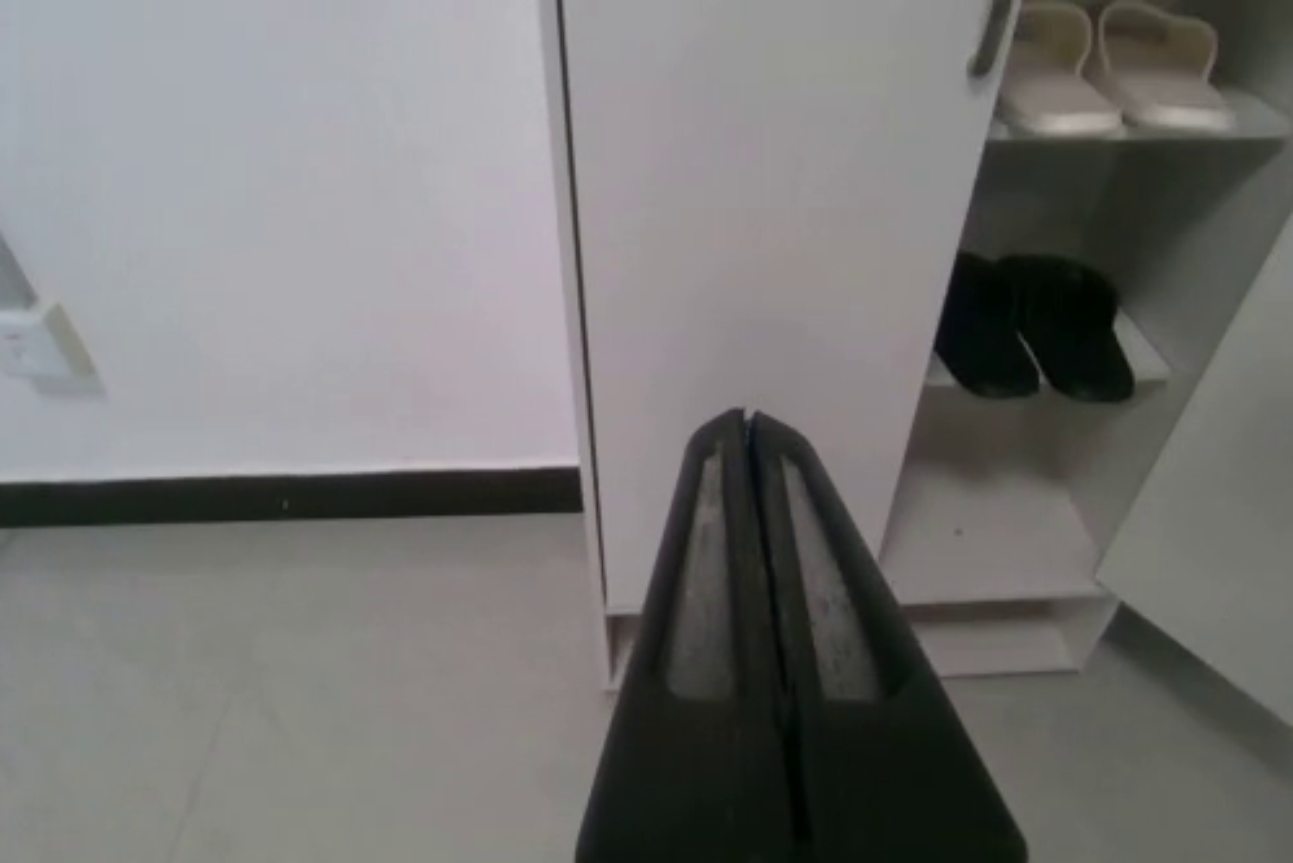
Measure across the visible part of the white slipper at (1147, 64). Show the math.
Physical size: about 7.4 cm
Opposite edges: (1095, 59), (1211, 72)
Size in pixels = sqrt((1211 - 1095)^2 + (72 - 59)^2) = 117 px
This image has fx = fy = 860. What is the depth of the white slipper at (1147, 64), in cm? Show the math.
Depth = focal length * physical size / size in pixels = 860 * 7.4 / 117 = 54.4 cm
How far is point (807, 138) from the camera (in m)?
0.452
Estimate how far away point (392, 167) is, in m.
0.708
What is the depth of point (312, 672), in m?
0.827
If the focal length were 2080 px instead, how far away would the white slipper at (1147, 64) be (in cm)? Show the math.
Depth = focal length * physical size / size in pixels = 2080 * 7.4 / 117 = 131.6 cm
